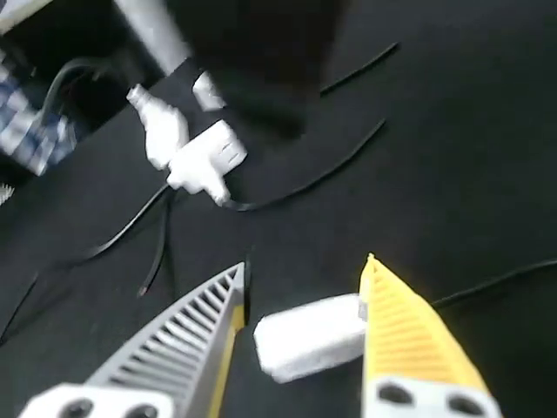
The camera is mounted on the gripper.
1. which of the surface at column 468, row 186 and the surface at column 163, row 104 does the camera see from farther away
the surface at column 163, row 104
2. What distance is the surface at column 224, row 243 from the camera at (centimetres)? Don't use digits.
twenty-six centimetres
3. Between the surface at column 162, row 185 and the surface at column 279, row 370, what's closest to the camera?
the surface at column 279, row 370
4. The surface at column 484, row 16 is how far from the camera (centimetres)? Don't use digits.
thirty centimetres
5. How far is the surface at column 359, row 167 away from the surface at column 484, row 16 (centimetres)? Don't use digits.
sixteen centimetres
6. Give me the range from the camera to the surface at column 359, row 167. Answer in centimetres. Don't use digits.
twenty-six centimetres
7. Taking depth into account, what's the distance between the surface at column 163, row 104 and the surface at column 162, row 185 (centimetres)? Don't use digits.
twelve centimetres
